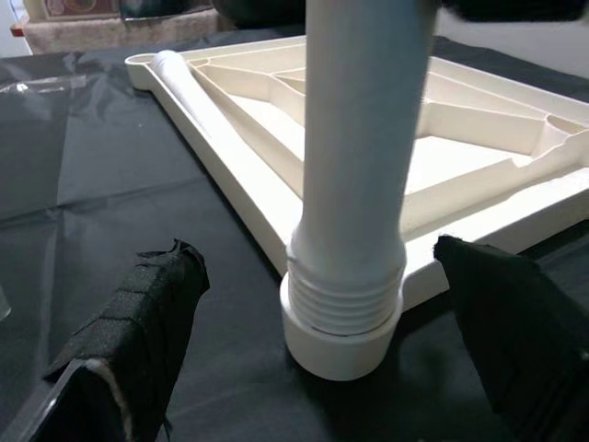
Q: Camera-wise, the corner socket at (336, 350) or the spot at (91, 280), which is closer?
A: the corner socket at (336, 350)
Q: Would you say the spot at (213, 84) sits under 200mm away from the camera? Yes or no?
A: no
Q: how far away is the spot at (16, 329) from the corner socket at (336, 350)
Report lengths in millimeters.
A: 180mm
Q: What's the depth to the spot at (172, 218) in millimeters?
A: 289mm
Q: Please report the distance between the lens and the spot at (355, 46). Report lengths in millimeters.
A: 89mm
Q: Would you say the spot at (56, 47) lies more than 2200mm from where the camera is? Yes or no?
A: no
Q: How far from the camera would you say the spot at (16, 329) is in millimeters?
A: 209mm
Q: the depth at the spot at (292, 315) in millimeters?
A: 165mm
